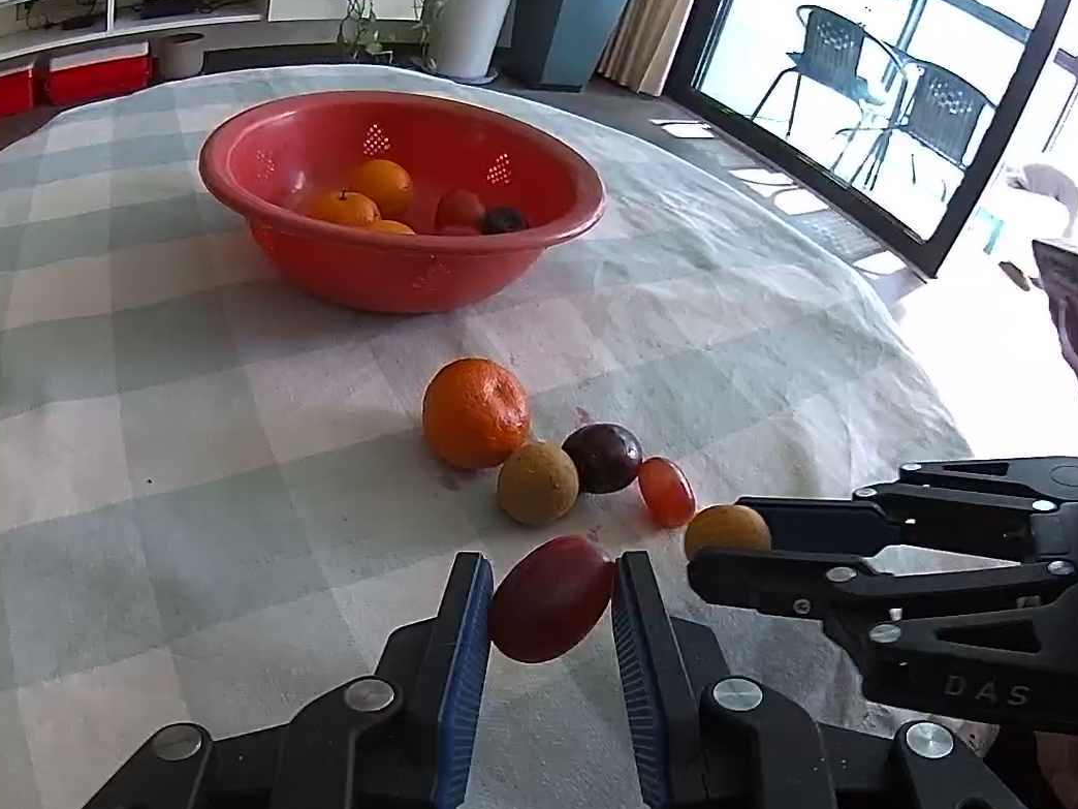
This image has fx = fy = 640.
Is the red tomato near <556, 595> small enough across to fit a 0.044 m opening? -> yes
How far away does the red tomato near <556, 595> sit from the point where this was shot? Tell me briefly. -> 0.12 m.
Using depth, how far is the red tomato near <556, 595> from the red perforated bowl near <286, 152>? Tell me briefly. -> About 0.30 m apart.
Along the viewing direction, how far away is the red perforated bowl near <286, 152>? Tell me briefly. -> Around 0.31 m.
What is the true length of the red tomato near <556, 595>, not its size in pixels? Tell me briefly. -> Probably 0.03 m.
